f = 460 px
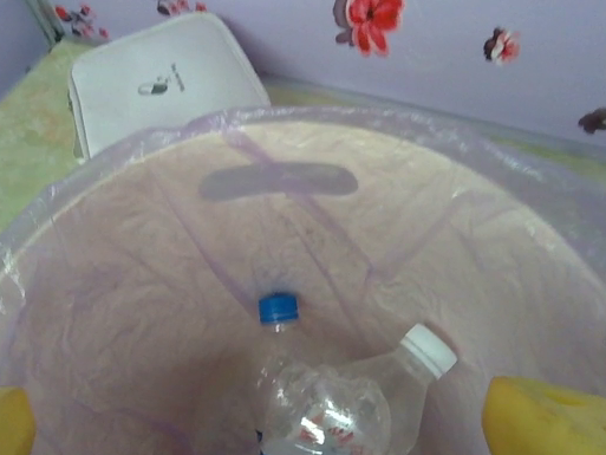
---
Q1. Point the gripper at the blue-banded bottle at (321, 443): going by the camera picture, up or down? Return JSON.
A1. {"answer": "down"}

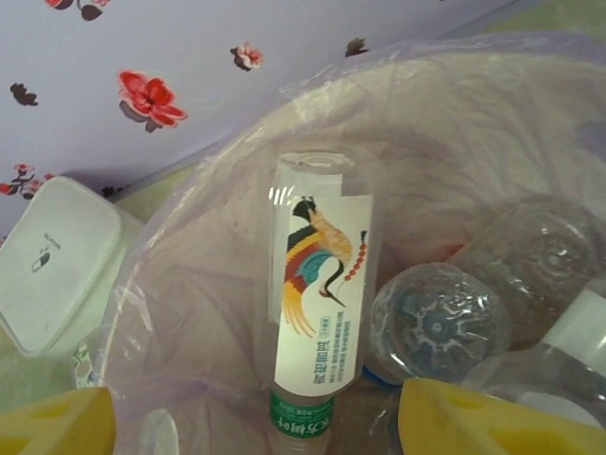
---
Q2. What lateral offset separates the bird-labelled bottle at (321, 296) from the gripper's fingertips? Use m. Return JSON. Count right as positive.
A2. {"right_m": 0.035}

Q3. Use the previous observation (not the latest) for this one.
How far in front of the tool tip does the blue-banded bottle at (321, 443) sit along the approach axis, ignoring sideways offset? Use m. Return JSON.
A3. {"answer_m": 0.094}

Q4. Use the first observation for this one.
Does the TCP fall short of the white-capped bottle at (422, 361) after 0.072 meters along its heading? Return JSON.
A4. {"answer": true}

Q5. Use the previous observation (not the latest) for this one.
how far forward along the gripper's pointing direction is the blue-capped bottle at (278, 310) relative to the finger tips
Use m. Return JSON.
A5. {"answer_m": 0.225}

